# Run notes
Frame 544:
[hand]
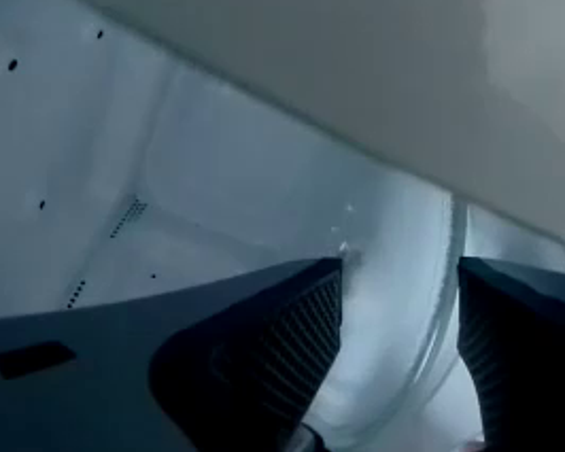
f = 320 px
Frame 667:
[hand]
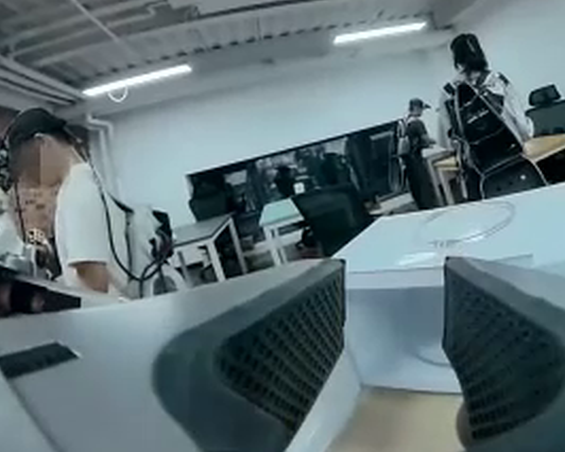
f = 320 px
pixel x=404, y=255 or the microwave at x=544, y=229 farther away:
Pixel x=404, y=255
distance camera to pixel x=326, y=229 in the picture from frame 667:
2.245 meters
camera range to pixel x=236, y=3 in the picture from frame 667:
2.434 meters
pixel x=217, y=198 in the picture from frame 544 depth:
0.363 meters
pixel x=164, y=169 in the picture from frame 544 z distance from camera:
0.345 meters
